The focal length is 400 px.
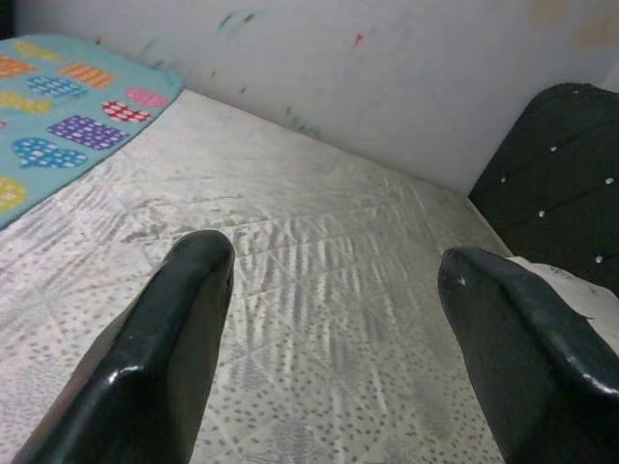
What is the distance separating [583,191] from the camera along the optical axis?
42.20 inches

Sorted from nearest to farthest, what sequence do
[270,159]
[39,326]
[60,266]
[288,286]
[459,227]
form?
[39,326] < [60,266] < [288,286] < [270,159] < [459,227]

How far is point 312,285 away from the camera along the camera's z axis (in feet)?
2.35

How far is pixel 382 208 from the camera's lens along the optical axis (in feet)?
3.76

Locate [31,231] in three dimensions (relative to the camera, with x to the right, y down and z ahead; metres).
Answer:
(-0.410, -0.003, 0.562)

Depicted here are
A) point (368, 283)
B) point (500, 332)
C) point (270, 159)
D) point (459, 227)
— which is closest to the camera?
point (500, 332)

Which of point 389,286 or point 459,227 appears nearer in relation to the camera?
point 389,286

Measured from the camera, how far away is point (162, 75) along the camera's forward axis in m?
1.29

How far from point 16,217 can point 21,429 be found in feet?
1.10

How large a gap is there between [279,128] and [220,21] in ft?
1.25

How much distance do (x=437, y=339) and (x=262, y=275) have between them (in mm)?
348

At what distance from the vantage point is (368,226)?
1.01 metres

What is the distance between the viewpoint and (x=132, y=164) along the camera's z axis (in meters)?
0.81

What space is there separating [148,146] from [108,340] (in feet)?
3.07

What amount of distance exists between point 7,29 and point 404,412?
61.09 inches

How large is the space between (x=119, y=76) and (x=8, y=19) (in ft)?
1.41

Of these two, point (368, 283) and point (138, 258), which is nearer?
point (138, 258)

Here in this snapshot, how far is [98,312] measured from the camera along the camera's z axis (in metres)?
0.49

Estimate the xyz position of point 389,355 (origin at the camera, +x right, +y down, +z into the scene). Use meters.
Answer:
(0.121, 0.200, 0.647)

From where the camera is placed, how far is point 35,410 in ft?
1.25

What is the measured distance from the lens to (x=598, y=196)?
1028 millimetres

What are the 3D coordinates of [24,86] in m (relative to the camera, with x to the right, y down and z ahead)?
(-0.661, -0.335, 0.886)
